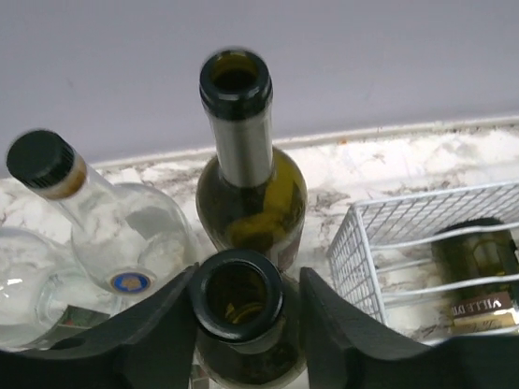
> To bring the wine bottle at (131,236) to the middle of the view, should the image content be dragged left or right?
right
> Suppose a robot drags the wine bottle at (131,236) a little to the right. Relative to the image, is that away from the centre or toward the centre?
toward the centre
